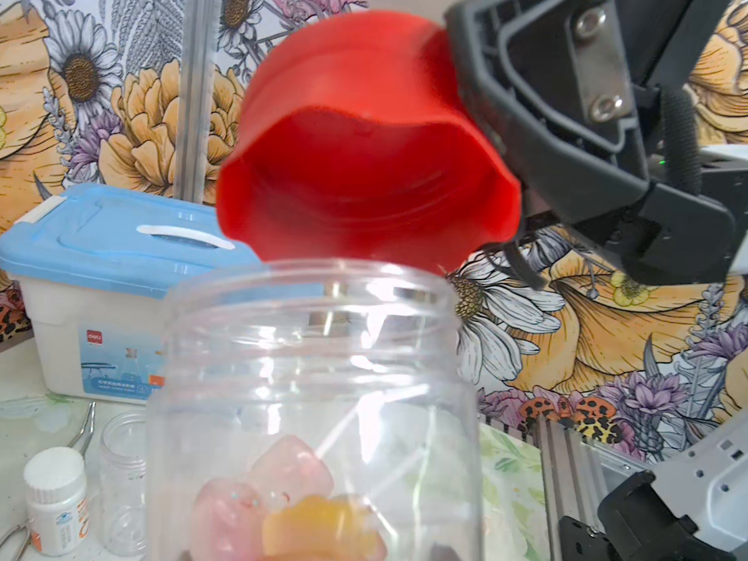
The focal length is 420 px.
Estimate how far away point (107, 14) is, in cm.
55.3
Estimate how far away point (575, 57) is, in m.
0.117
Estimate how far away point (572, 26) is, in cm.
11.6
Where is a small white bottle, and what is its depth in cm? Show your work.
Position in the image: (53, 473)
Edges: (51, 448), (61, 555)
Span in pixels = sqrt((61 - 51)**2 + (555 - 448)**2) = 107 px
Actual span ~ 8.9 cm
Distance from the camera = focal length * actual span / span in pixels = 420 * 8.9 / 107 = 34.9 cm
